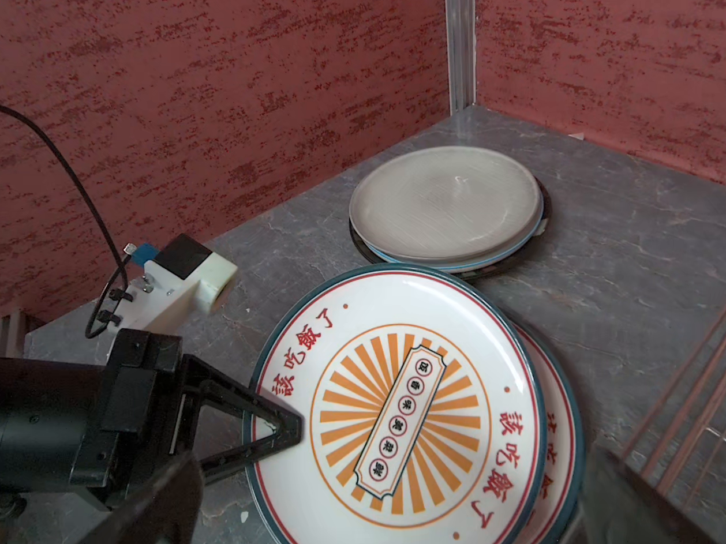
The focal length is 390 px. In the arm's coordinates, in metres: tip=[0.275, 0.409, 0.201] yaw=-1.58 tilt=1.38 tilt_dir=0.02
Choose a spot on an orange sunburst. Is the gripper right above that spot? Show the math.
Orange sunburst: at (408, 427)
Spot straight below the gripper: below the image
Offset right in the image ≈ -0.007 m
Offset up in the image ≈ 0.092 m
Image right, in the arm's axes = (cos(yaw), sin(yaw)) = (cos(-1.58), sin(-1.58)) = (-0.009, -1.000)
Image up, in the arm's axes = (-sin(yaw), cos(yaw)) = (1.000, -0.009)
Move = offset right × image right + offset up × image up = -0.007 × (-0.009, -1.000) + 0.092 × (1.000, -0.009) = (0.092, 0.006) m
New position = tip + move = (0.275, 0.409) + (0.092, 0.006) = (0.367, 0.415) m
Distance to move = √(0.092² + 0.006²) = 0.092 m
Lined up (within 0.02 m)? 0.092 ≥ 0.02, so no
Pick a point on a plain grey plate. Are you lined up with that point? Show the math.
Plain grey plate: at (443, 211)
Spot straight below the gripper: below the image
Offset right in the image ≈ 0.046 m
Offset up in the image ≈ 0.328 m
Image right, in the arm's axes = (cos(yaw), sin(yaw)) = (cos(-1.58), sin(-1.58)) = (-0.009, -1.000)
Image up, in the arm's axes = (-sin(yaw), cos(yaw)) = (1.000, -0.009)
Move = offset right × image right + offset up × image up = 0.046 × (-0.009, -1.000) + 0.328 × (1.000, -0.009) = (0.328, -0.049) m
New position = tip + move = (0.275, 0.409) + (0.328, -0.049) = (0.603, 0.360) m
Distance to move = √(0.328² + (-0.049)²) = 0.332 m
Lined up (within 0.02 m)? 0.332 ≥ 0.02, so no
